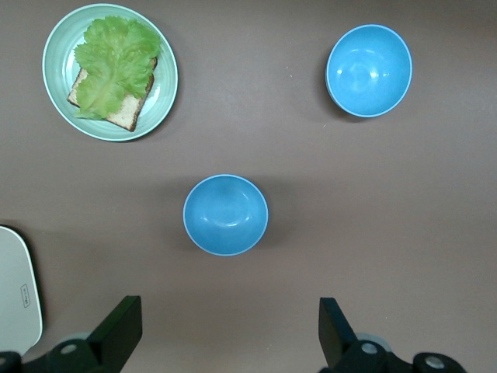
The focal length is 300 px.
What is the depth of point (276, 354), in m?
0.59
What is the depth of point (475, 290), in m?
0.59
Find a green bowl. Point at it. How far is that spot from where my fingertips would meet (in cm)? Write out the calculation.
Where the fingertips would meet: pixel (232, 303), depth ≈ 16.4 cm
Green bowl: pixel (59, 65), depth ≈ 45.7 cm
Forward = object depth − fingertip depth = 45.7 − 16.4 = 29.3 cm
Right of the fingertips ≈ -28.3 cm
Down from the fingertips ≈ -25.2 cm
Total distance = √(forward² + right² + down²) = √(29.3² + (-28.3)² + (-25.2)²) = 47.9 cm
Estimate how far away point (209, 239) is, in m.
0.50
